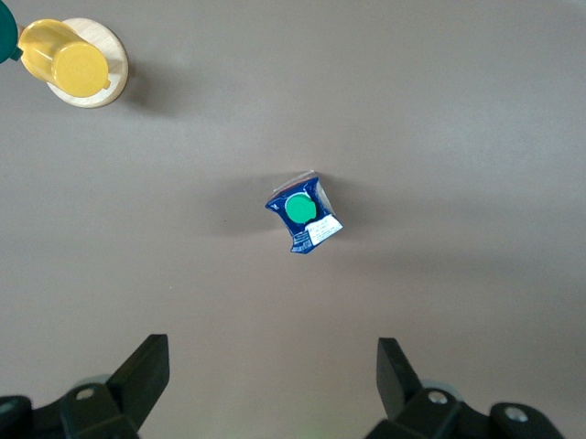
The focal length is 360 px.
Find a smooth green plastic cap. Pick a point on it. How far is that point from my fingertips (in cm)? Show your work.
Where the fingertips would meet: pixel (273, 357), depth: about 16.4 cm
Smooth green plastic cap: pixel (299, 206), depth: about 39.5 cm
Forward = object depth - fingertip depth = 39.5 - 16.4 = 23.1 cm
Right of the fingertips: about 1.5 cm
Down from the fingertips: about -8.1 cm
Total distance = sqrt(forward^2 + right^2 + down^2) = sqrt(23.1^2 + 1.5^2 + (-8.1)^2) = 24.5 cm
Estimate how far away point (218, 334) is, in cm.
64.1
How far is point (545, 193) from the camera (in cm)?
59.7
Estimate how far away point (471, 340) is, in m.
0.643
